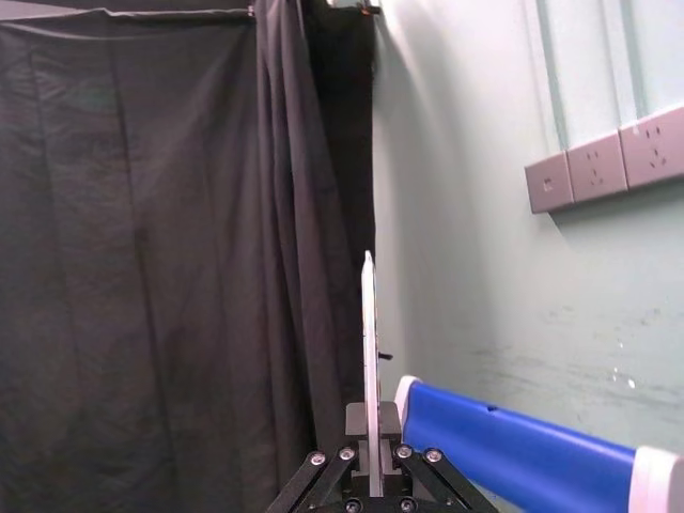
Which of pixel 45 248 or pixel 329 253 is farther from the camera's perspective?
pixel 45 248

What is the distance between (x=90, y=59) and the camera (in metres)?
1.088

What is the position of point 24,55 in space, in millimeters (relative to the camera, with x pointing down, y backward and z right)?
(-532, -1065, -821)

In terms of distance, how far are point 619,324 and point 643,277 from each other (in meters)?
0.085

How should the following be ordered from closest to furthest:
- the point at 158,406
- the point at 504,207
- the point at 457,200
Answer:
the point at 504,207 → the point at 457,200 → the point at 158,406

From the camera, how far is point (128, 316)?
1.053 metres

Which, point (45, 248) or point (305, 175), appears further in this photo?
point (45, 248)

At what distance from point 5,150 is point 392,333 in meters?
1.141

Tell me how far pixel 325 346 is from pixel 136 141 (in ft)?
2.423

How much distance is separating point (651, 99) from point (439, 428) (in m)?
0.539

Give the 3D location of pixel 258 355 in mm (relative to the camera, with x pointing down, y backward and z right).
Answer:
(233, -1065, -223)

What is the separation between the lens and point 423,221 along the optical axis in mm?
1110

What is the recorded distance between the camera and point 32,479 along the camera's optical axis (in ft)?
3.223

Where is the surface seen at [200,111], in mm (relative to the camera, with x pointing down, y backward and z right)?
(-409, -1129, -393)

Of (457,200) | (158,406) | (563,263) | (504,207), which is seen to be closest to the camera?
(563,263)

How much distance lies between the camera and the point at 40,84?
1.065 meters

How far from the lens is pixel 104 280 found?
1049mm

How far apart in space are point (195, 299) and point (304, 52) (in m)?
0.661

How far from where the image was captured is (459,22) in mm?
927

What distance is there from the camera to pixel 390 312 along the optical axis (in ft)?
4.306

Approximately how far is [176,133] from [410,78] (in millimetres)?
638

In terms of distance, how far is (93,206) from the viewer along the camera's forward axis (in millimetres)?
1059

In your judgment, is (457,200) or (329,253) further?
(457,200)
